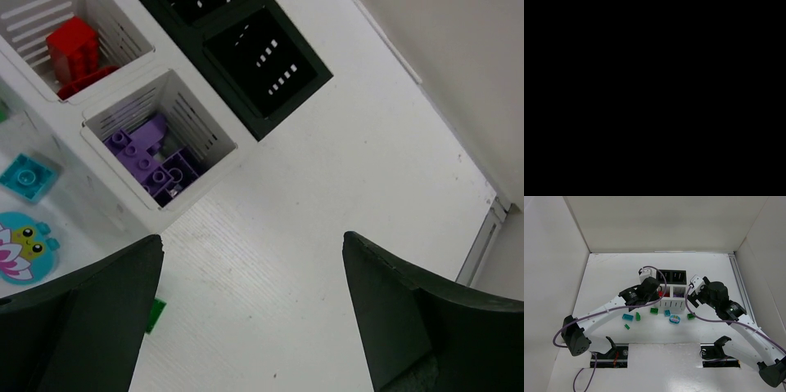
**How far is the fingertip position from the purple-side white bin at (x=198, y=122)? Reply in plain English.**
14.7 cm.

